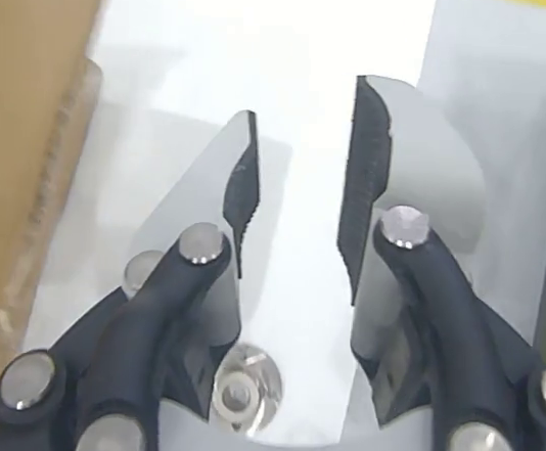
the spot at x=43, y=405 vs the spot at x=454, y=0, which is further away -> The spot at x=454, y=0
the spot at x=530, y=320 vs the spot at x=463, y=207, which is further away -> The spot at x=530, y=320
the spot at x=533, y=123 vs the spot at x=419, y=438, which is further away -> The spot at x=533, y=123
